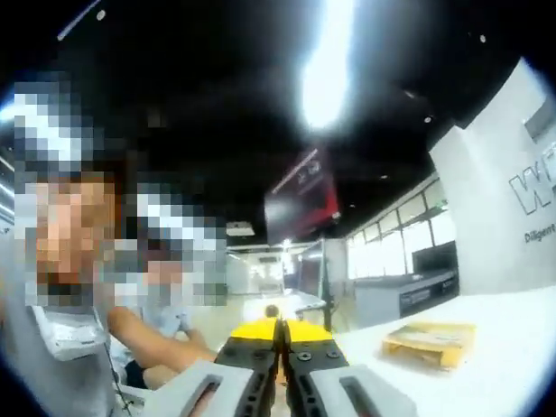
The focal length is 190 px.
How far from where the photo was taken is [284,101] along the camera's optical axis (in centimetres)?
178.6

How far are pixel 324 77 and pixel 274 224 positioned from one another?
4.281 feet

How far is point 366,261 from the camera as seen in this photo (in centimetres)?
475.7

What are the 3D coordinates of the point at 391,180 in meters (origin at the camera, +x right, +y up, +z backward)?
(2.053, 0.547, -3.004)

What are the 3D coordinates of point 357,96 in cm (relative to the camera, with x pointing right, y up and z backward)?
(84.2, 124.1, -166.2)

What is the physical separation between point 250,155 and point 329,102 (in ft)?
4.296

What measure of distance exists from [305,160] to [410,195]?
3.577 meters

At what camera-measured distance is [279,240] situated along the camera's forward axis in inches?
37.46

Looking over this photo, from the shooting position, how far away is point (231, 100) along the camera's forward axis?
5.651 feet

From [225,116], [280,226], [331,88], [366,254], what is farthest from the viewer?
[366,254]

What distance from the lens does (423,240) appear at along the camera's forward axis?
2816 millimetres

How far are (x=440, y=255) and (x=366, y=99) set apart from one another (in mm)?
2578

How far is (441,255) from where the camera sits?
6.939 feet

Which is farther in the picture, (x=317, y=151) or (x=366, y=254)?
(x=366, y=254)

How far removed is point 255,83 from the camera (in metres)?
1.571

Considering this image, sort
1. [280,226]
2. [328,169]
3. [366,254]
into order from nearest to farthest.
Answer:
[328,169], [280,226], [366,254]

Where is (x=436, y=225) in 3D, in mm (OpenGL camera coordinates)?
(2824, -217, -2511)

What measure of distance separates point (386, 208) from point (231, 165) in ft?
11.873

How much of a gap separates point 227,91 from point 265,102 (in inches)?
16.40

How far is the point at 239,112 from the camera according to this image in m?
1.873

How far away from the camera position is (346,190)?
3450 mm

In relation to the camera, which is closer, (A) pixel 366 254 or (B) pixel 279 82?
(B) pixel 279 82

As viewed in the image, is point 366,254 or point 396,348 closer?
point 396,348
